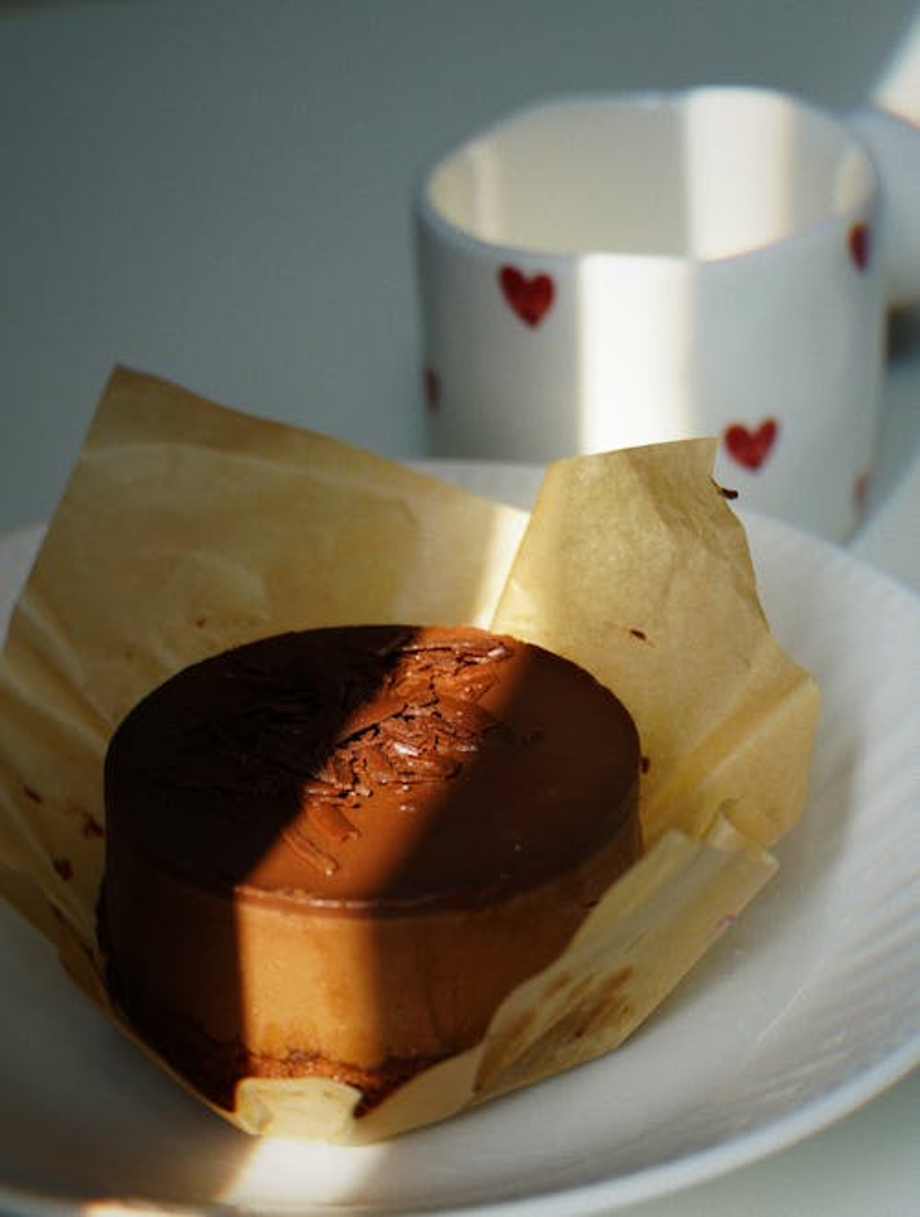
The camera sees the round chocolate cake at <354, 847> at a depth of 0.426 meters.
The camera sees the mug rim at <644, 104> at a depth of 0.584 meters.
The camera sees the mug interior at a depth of 0.590 meters.
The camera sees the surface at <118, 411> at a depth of 0.490 meters.
